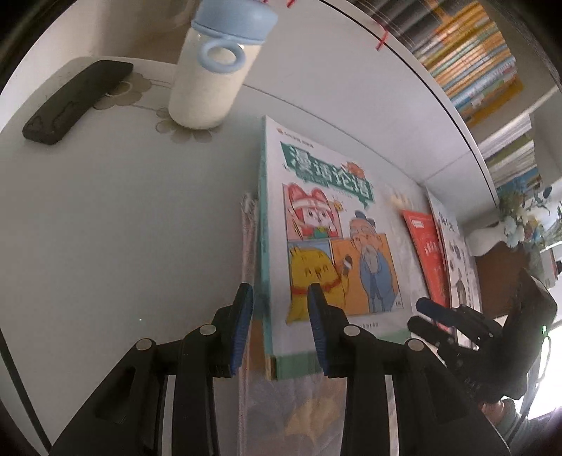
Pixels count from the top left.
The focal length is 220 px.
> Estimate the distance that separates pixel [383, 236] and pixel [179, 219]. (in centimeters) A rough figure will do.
Roughly 20 centimeters.
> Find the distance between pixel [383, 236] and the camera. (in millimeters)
Close to 217 millimeters.
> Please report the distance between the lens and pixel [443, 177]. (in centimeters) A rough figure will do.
That's 41 centimeters.
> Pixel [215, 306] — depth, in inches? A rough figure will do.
6 inches or so.
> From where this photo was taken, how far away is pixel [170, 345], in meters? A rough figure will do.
The depth is 0.07 meters.
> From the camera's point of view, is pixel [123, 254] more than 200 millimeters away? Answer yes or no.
No
